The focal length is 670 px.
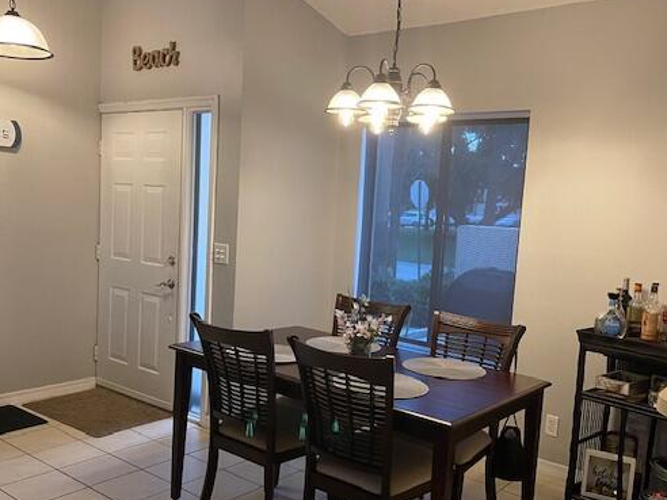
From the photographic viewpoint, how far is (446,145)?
4259 millimetres

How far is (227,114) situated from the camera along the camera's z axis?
4.00 metres

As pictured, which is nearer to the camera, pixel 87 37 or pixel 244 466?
pixel 244 466

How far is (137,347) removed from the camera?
15.2ft

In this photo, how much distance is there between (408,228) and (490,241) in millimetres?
617

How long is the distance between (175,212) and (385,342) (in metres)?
1.73

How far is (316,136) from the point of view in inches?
176

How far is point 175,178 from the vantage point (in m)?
4.34

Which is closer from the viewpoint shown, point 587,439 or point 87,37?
point 587,439

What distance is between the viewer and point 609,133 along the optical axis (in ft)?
11.4

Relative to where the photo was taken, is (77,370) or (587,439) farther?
(77,370)

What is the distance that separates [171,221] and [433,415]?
262 centimetres

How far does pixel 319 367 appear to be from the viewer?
7.77 ft

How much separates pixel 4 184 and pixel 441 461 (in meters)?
3.41

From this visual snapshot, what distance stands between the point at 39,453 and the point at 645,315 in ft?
10.7

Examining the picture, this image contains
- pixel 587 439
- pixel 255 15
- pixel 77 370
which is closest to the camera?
pixel 587 439

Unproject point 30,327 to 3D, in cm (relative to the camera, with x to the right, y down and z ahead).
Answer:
(-205, 52, 452)

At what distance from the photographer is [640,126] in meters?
3.37

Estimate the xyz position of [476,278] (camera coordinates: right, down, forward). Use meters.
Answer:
(0.90, 0.18, 4.15)

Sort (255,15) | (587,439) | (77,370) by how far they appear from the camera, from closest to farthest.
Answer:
(587,439) < (255,15) < (77,370)

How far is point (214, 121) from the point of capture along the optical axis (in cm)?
405

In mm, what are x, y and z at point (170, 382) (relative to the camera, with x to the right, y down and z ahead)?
(-1093, 890, 4449)

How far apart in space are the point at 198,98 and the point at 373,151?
124 cm
